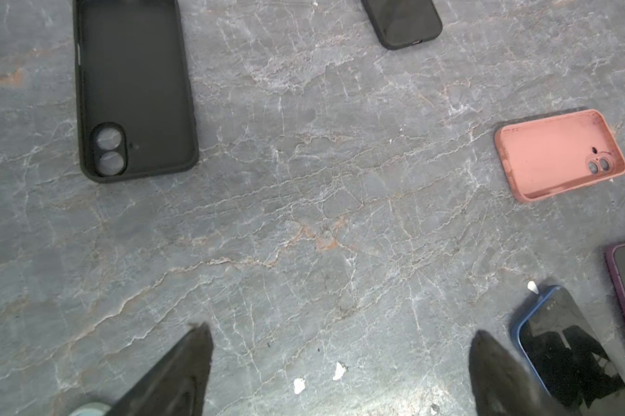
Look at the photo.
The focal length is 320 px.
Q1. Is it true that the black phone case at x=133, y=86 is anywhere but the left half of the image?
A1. no

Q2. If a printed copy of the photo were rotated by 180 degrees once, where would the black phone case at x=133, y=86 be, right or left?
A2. right

